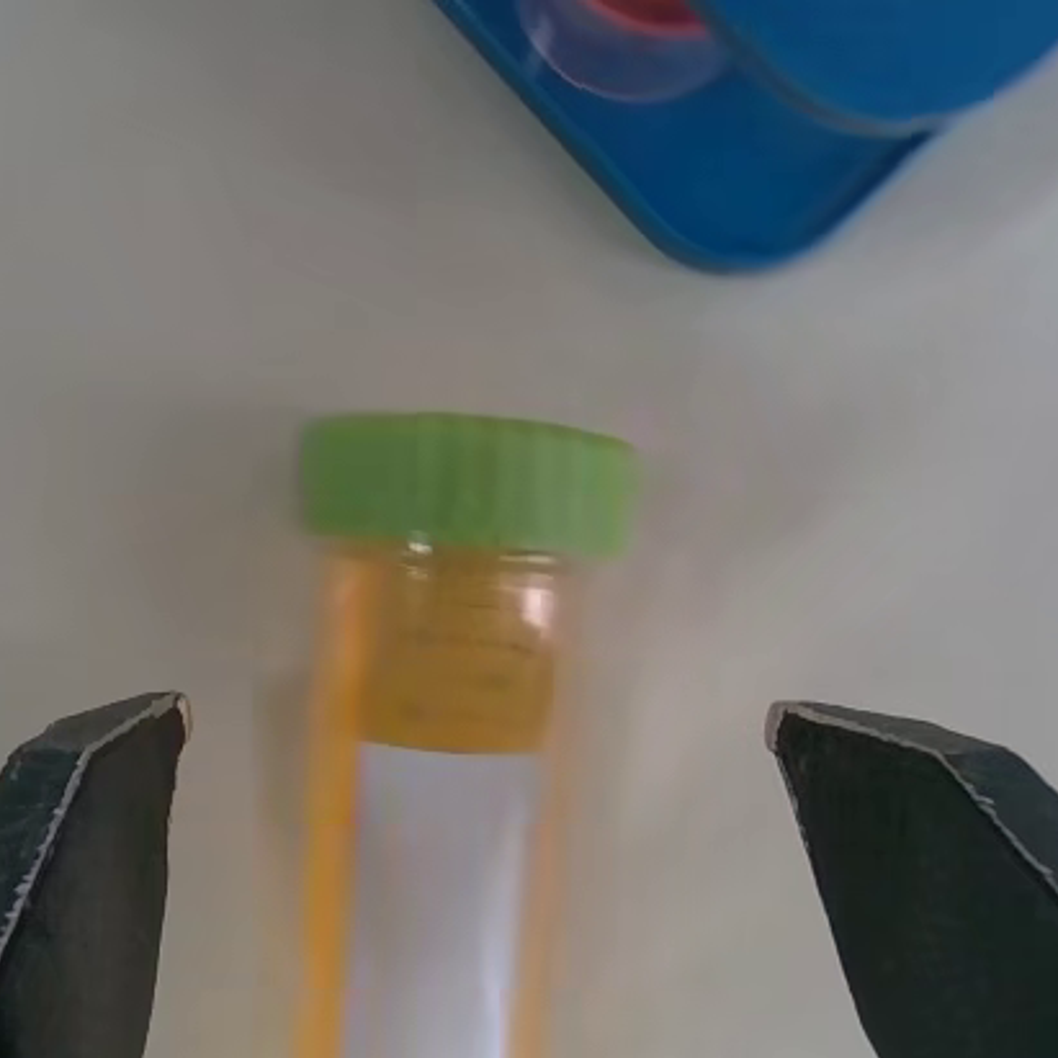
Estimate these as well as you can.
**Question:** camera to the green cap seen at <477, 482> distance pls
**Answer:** Estimated at 11.0 centimetres.

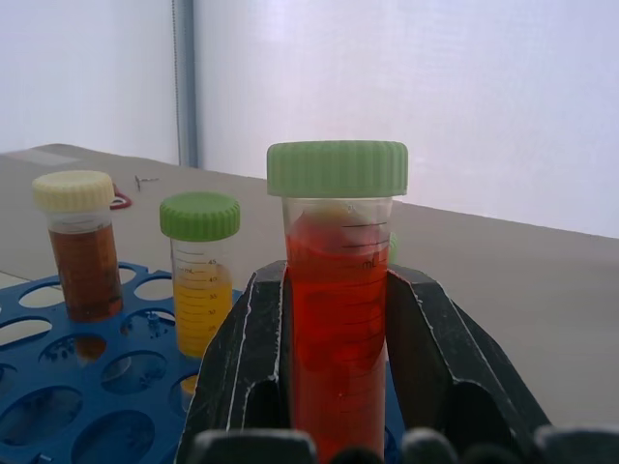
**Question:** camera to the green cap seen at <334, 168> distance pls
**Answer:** Estimated at 7.8 centimetres.

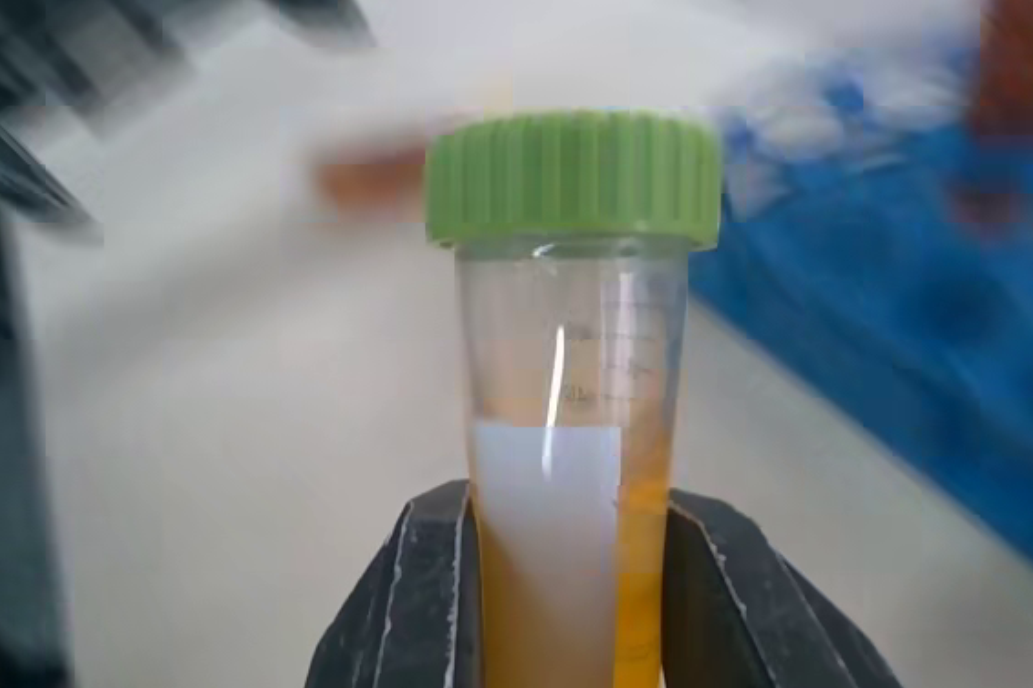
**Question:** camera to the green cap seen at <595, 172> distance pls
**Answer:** Estimated at 7.1 centimetres.

